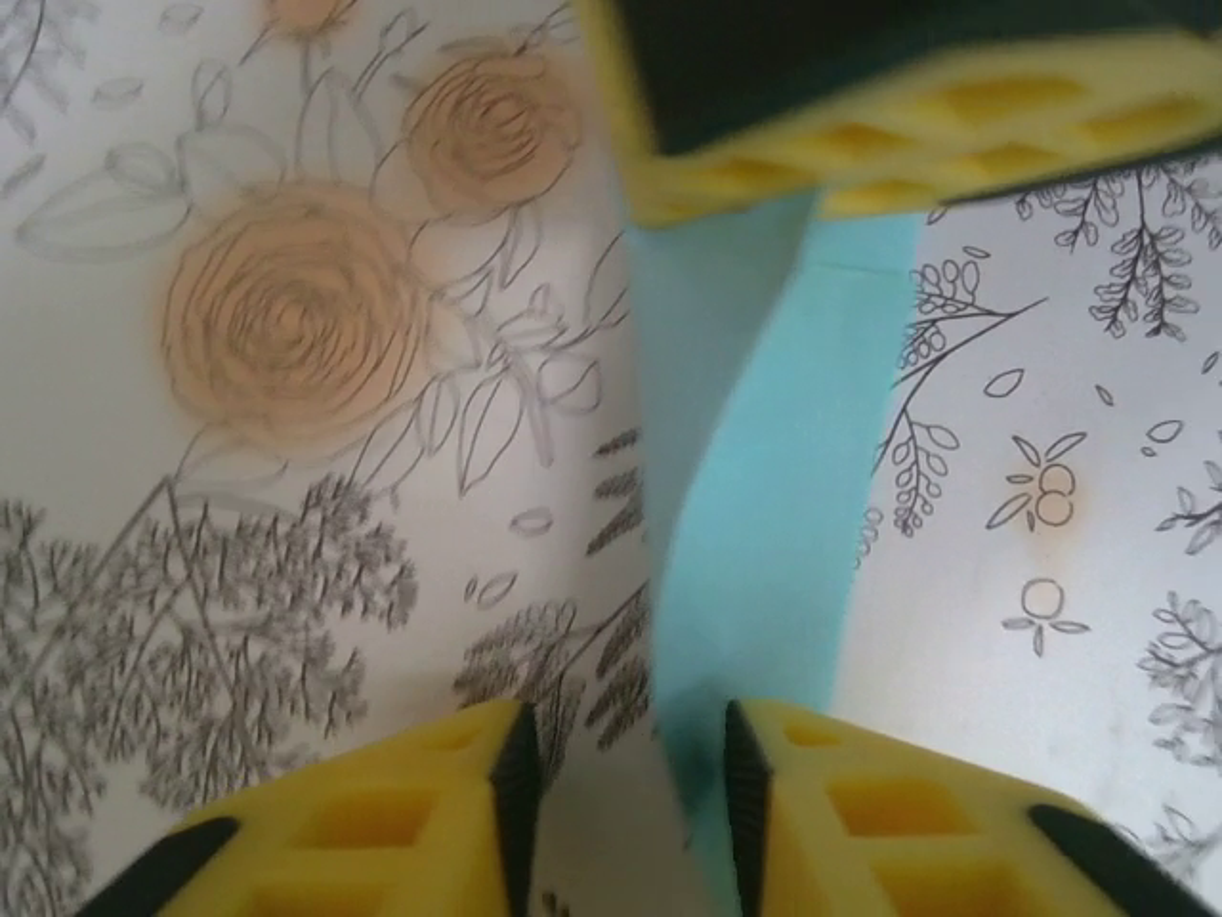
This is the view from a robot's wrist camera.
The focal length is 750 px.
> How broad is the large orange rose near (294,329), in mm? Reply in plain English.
The large orange rose near (294,329) has a width of 37 mm.
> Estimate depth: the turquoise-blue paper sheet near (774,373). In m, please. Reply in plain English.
Measured from the camera, the turquoise-blue paper sheet near (774,373) is 0.100 m away.
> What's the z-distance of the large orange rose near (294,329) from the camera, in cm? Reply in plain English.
The large orange rose near (294,329) lies at roughly 10.9 cm from the camera.
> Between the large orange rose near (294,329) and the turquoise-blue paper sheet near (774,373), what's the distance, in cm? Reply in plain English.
Taking depth into account, the large orange rose near (294,329) and the turquoise-blue paper sheet near (774,373) are 6.9 cm apart.
